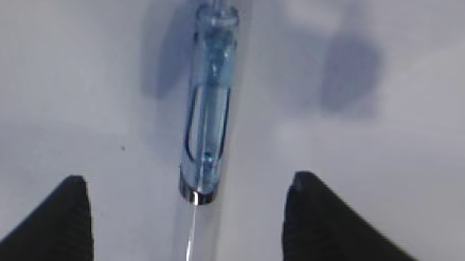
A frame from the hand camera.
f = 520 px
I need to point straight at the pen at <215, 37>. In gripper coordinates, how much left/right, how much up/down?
right 0.9 centimetres, up 2.9 centimetres
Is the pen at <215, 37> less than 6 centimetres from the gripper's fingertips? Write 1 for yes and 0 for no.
1
